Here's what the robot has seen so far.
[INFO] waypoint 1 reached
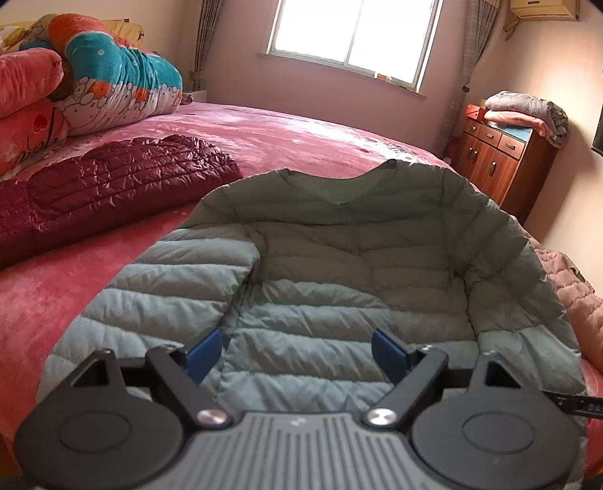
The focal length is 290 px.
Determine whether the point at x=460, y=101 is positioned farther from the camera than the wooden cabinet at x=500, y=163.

Yes.

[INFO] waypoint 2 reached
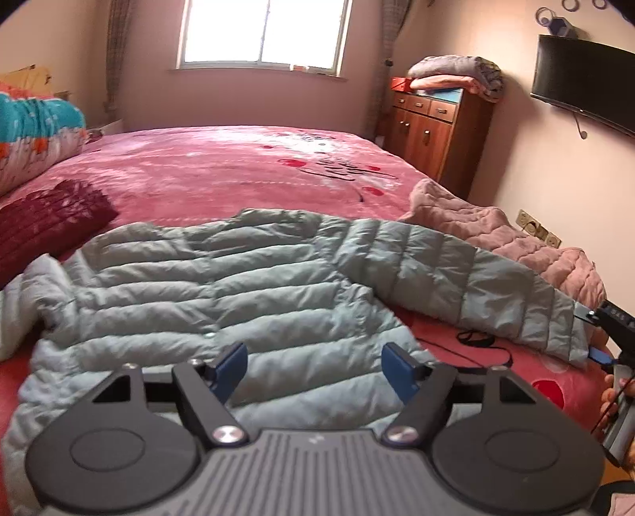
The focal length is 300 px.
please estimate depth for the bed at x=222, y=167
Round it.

71 cm.

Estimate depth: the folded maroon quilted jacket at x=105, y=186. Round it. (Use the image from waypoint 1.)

Depth: 38 cm.

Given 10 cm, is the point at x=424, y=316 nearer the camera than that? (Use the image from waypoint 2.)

No.

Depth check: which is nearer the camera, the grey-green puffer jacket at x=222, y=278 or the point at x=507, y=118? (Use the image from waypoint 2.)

Should be the grey-green puffer jacket at x=222, y=278.

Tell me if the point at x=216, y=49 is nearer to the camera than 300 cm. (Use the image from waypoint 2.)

Yes.

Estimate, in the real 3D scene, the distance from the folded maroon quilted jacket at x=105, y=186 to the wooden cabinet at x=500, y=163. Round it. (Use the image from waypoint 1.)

Just about 208 cm.

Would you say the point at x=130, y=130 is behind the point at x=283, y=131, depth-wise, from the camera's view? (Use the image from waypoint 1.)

No.

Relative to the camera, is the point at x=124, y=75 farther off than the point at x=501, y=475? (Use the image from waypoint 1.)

Yes.

